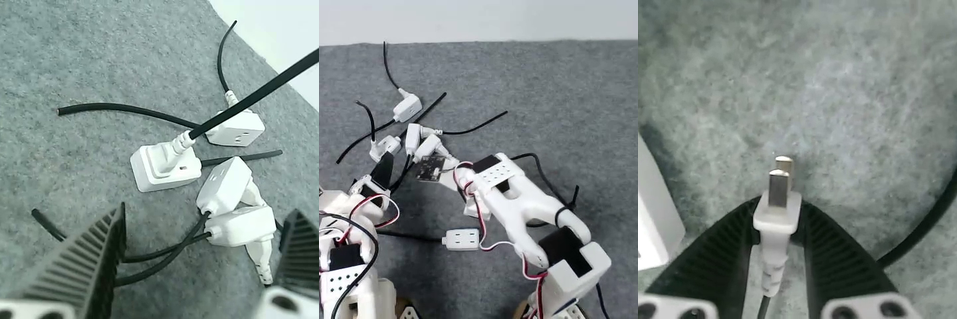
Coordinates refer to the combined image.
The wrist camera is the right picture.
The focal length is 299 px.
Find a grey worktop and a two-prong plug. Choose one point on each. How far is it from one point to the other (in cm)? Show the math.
Grey worktop: pixel (878, 80), depth ~ 10.1 cm
Two-prong plug: pixel (779, 193), depth ~ 10.5 cm
Difference across the image ~ 5.1 cm
Depth difference = 10.5 - 10.1 = 0.4 cm
Straight-line distance = sqrt(difference across the image**2 + depth difference**2) = sqrt(5.1**2 + 0.4**2) = 5.1 cm
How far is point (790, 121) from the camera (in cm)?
10.6
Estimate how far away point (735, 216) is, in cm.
10.7
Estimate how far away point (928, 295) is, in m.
0.14
